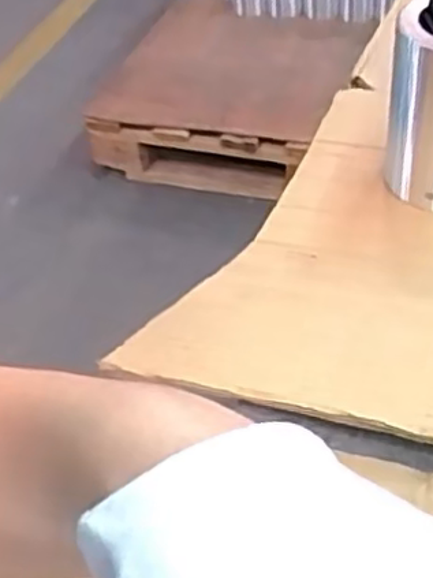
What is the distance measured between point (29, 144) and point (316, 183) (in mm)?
1572

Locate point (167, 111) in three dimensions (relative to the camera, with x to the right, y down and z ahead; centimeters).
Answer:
(-10.7, -39.2, 189.2)

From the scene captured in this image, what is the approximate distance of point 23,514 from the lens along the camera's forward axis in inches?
7.15

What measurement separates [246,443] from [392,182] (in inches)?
17.48

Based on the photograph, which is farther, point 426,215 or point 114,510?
point 426,215

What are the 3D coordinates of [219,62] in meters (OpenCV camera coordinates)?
(0.009, -0.538, 2.031)

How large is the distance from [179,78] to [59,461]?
1.88 meters

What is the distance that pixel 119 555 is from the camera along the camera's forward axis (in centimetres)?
13.7

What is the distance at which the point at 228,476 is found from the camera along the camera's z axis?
5.68 inches

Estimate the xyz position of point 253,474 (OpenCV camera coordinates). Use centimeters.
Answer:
(0.6, 3.2, 14.4)

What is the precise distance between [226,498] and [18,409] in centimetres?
6.1

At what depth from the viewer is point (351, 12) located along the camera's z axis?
2.25 m

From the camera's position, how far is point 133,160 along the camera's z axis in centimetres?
193.9

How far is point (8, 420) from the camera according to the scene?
0.18 meters

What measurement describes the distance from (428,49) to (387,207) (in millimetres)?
110

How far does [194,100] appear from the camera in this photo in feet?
6.30

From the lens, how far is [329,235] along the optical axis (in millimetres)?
533

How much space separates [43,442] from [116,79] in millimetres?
1850

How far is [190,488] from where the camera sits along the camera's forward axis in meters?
0.14

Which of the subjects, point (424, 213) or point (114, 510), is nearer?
point (114, 510)
